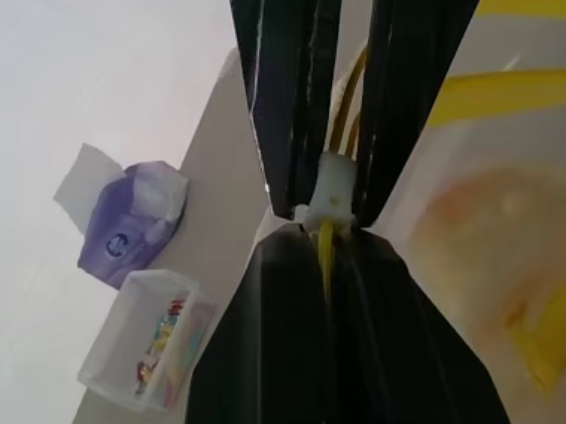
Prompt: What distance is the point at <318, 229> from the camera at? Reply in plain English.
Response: The camera sees the point at <318, 229> at a depth of 8.3cm.

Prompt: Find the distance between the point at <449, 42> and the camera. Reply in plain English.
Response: Measured from the camera, the point at <449, 42> is 8.7cm away.

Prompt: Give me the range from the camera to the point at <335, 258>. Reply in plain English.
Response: The point at <335, 258> is at a depth of 8.2cm.

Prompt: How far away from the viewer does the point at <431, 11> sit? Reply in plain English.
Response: Relative to the camera, the point at <431, 11> sits at a depth of 8.5cm.

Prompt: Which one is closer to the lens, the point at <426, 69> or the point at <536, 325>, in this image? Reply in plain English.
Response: The nearer to the camera, of the point at <426, 69> and the point at <536, 325>, is the point at <426, 69>.

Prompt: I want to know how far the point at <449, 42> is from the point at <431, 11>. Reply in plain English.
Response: A string stretched from the point at <449, 42> to the point at <431, 11> would measure 0.5cm.

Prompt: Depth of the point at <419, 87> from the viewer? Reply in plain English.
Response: The estimated depth of the point at <419, 87> from the camera is 8.7cm.

